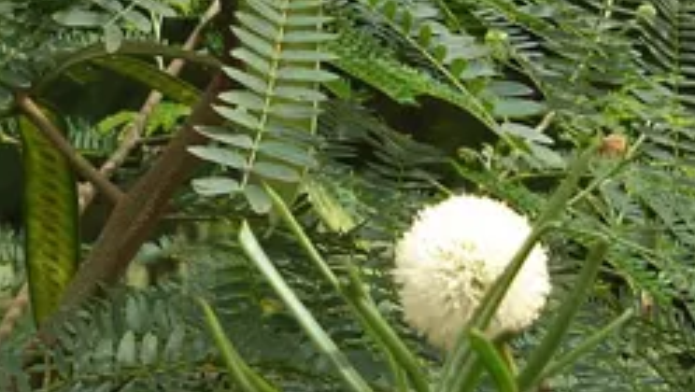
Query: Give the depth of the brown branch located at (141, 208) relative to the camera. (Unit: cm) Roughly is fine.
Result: 60 cm
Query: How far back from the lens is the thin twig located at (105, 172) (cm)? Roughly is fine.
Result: 72 cm
